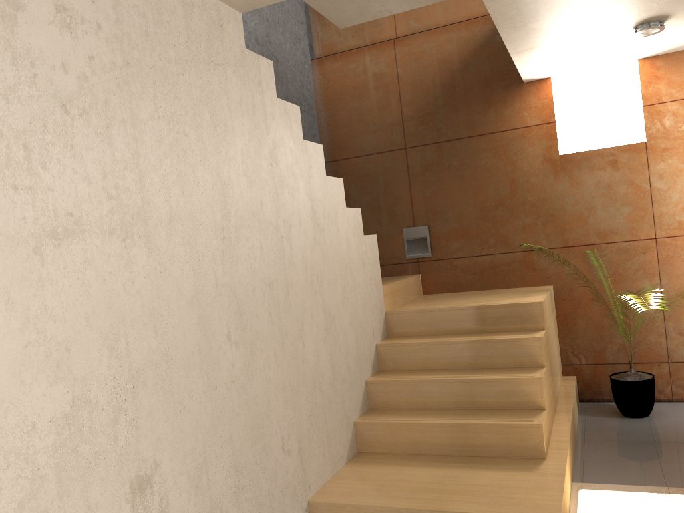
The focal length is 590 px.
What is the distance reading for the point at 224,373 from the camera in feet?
7.68

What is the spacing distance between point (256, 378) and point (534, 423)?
1.49m

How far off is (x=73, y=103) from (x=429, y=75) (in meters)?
3.66

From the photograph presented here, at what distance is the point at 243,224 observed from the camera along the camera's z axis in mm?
2570

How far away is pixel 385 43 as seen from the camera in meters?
5.06

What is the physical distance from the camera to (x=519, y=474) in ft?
9.46

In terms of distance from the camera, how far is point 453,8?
492cm

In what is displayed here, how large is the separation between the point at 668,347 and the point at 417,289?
74.9 inches

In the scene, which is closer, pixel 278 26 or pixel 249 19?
pixel 249 19

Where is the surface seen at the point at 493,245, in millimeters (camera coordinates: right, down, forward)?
(1226, -89, 4802)

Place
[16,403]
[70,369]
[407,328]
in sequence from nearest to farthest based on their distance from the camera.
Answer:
[16,403]
[70,369]
[407,328]

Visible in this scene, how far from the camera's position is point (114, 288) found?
1.85 meters

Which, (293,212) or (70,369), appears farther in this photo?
(293,212)

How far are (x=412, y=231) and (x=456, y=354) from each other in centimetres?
158

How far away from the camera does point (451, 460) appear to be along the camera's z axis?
3163mm

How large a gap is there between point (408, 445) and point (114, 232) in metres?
2.15

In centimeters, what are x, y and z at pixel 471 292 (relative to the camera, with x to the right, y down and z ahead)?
(104, 29, 476)

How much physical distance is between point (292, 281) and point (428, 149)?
247cm

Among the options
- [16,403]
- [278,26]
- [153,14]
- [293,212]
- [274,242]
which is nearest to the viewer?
[16,403]

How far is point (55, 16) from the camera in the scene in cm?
175

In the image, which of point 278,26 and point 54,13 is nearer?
point 54,13

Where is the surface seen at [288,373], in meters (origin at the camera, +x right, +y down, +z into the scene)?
(-0.25, 0.55, 2.80)

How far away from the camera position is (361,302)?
3747mm
